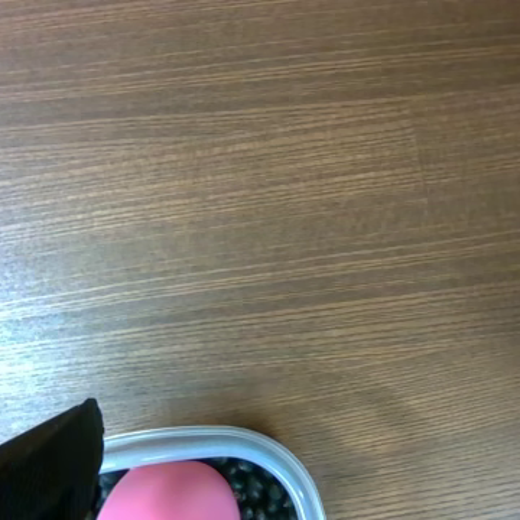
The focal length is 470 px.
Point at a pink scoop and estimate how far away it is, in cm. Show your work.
Pixel: (172, 490)
Edge pixels: (113, 490), (230, 490)
Size in pixels = 230 - 113 = 117 px
Physical size ≈ 5.1 cm
Depth = focal length × physical size / size in pixels = 470 × 5.1 / 117 = 20.5 cm
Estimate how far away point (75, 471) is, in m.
0.085
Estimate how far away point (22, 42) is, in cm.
28.1
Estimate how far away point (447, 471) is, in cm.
26.8
